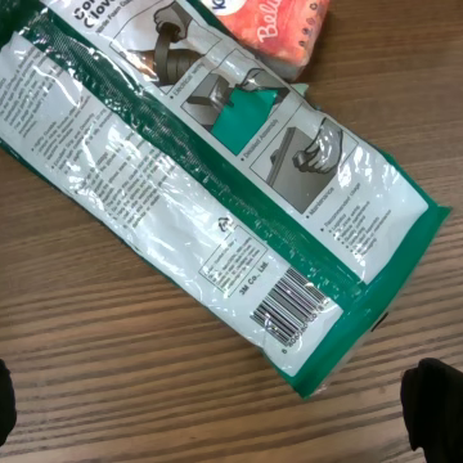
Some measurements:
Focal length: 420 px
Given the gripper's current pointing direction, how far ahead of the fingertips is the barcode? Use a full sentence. In the pointing direction, the distance still to close between the jaws and the barcode is 11.9 centimeters.
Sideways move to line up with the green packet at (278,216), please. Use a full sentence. To line the gripper up with the green packet, it needs to move 3.5 centimeters to the right.
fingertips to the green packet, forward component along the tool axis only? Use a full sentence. The axial distance from the jaws to the green packet is 13.4 centimeters.
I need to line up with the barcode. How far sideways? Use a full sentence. The side-to-side move that centers the gripper on the barcode is 4.4 centimeters to the right.
